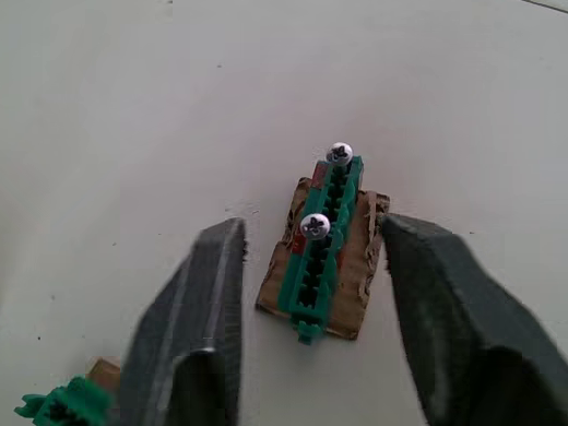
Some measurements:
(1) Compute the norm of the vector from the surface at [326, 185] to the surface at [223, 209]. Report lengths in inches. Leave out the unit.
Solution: 1.3
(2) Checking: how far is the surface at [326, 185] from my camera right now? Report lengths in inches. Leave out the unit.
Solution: 4.8
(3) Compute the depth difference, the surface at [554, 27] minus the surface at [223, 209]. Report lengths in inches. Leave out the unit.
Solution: 1.0
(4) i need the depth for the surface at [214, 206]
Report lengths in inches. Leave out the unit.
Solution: 5.3
